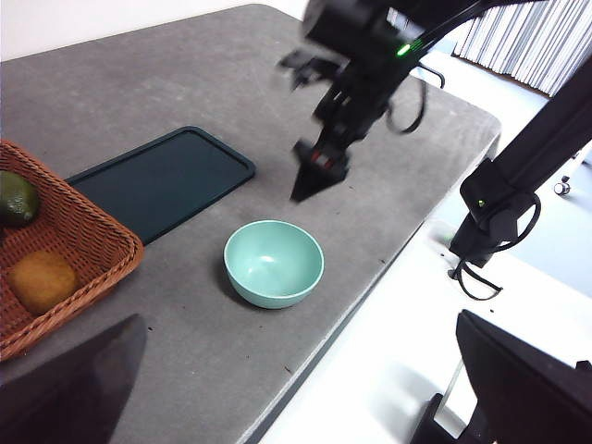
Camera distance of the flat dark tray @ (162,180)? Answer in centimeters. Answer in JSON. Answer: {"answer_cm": 63.4}
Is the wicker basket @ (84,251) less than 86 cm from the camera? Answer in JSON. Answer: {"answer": true}
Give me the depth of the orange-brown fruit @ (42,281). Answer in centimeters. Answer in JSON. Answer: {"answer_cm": 42.0}
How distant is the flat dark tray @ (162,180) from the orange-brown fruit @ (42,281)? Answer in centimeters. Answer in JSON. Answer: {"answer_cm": 25.0}
